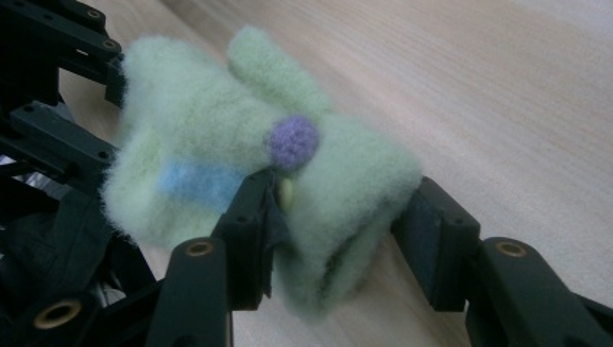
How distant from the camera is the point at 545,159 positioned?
0.343 feet

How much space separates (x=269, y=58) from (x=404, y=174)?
0.06m

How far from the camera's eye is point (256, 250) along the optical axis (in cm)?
7.2

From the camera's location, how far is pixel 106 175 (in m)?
0.10

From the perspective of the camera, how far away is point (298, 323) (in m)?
0.11

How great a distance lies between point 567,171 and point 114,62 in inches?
6.95

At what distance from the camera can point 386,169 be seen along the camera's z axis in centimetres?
8.4

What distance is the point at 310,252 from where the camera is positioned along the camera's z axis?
0.09 m

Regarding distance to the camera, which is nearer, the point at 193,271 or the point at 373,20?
the point at 193,271

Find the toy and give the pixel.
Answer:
(217, 145)

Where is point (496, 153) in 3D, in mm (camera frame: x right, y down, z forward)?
(67, -7, 110)

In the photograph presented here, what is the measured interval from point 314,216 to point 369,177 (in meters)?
0.02

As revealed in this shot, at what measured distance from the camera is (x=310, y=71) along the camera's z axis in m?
0.15

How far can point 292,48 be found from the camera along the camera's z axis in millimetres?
159

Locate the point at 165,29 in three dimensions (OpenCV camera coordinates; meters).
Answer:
(-0.091, -0.094, 0.203)

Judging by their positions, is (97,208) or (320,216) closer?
(320,216)

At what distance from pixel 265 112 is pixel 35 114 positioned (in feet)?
0.27

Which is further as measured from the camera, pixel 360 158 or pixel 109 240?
pixel 109 240
